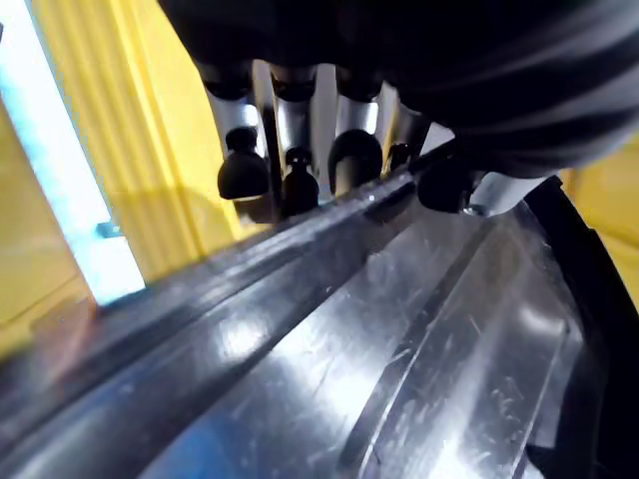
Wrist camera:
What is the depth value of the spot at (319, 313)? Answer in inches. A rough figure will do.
3 inches
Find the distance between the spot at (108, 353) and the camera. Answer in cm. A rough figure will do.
7 centimeters
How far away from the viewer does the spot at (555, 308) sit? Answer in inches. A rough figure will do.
6 inches
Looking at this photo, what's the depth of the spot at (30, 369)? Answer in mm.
65 millimeters
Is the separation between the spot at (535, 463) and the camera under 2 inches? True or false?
false
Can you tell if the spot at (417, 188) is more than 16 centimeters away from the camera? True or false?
false
